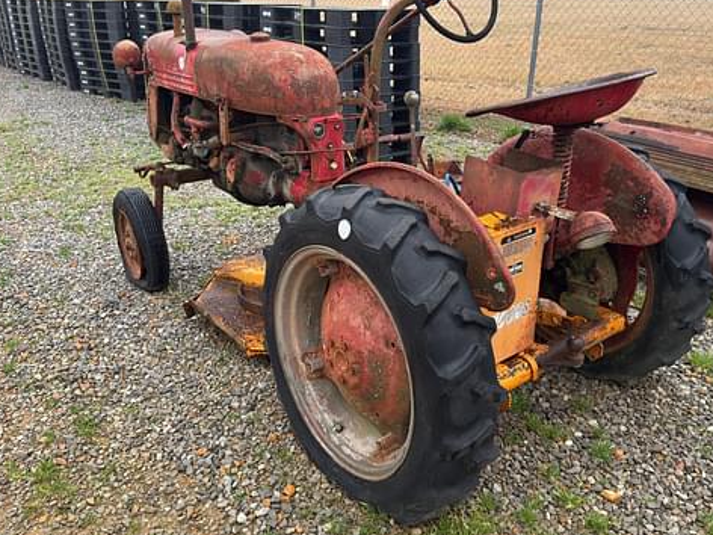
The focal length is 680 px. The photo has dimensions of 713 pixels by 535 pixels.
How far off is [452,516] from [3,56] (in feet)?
50.4

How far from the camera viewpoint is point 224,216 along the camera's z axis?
5.32 metres

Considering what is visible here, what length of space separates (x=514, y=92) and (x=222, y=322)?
27.6ft

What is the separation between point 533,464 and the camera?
102 inches

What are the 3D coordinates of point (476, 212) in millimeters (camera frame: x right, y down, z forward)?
(446, -205, 2484)

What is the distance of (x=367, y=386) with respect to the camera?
93.7 inches

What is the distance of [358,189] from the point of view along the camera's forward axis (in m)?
2.20

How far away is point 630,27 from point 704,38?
107 inches

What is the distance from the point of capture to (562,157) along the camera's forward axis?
231 cm

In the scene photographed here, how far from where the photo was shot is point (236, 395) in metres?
3.09

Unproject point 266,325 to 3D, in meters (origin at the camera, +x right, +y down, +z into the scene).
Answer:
(-0.35, 0.23, 2.70)

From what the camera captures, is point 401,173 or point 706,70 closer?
point 401,173

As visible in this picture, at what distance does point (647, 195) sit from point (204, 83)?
2.21m

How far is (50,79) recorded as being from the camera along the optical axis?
12462mm

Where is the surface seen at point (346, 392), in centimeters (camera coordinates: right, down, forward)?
(-3, 46, 251)

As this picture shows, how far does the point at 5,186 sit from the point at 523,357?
5.48 metres

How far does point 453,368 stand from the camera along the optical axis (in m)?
1.91

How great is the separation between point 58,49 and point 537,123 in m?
11.2

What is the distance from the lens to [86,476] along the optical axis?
2.66 metres

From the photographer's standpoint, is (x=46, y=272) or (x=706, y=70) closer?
(x=46, y=272)

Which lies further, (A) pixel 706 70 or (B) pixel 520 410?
(A) pixel 706 70

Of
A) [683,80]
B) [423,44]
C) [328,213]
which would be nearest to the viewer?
[328,213]

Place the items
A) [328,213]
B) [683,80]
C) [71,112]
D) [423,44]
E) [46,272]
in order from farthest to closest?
[423,44] > [683,80] > [71,112] > [46,272] > [328,213]
